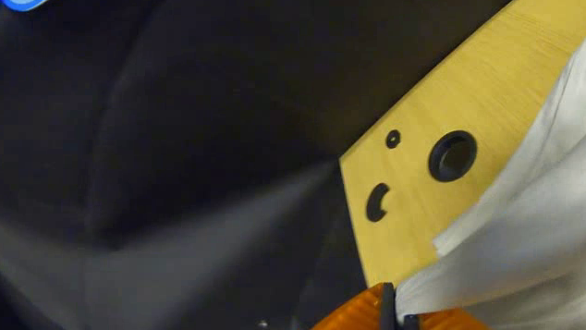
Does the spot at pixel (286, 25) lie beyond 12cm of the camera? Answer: Yes.
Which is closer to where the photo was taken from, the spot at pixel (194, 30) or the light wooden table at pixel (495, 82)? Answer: The spot at pixel (194, 30), it seems.
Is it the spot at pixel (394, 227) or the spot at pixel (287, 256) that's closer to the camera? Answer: The spot at pixel (394, 227), I think.
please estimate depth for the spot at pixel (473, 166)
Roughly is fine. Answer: The depth is 22cm.
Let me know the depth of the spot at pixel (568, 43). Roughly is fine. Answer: I'd say 16cm.
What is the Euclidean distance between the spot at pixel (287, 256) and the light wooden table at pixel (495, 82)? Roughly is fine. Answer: approx 34cm
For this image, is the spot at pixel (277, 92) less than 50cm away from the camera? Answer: Yes.
